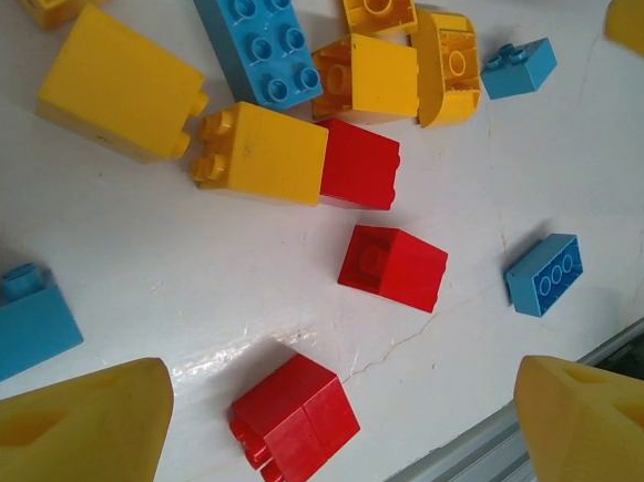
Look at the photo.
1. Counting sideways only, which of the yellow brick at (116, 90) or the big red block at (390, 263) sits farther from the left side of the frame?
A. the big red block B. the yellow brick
A
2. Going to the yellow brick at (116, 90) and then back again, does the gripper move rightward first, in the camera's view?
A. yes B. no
B
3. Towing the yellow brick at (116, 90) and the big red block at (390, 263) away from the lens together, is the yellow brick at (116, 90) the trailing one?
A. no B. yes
B
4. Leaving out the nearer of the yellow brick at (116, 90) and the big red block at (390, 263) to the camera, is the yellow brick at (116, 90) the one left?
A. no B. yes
A
